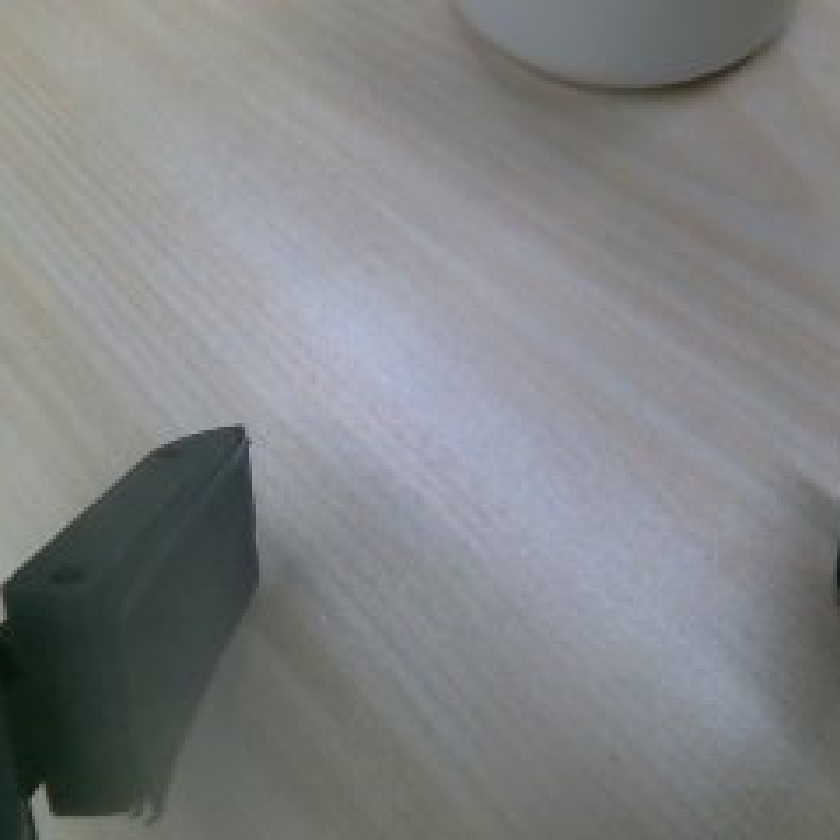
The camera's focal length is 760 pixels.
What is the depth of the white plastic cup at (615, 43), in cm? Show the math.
Real span: about 4.9 cm
Edge pixels: (495, 43), (764, 43)
Span in pixels = 764 - 495 = 269 px
Distance = focal length * real span / span in pixels = 760 * 4.9 / 269 = 13.8 cm
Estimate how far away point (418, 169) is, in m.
0.14
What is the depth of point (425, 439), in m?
0.12
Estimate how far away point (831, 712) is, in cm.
9.7
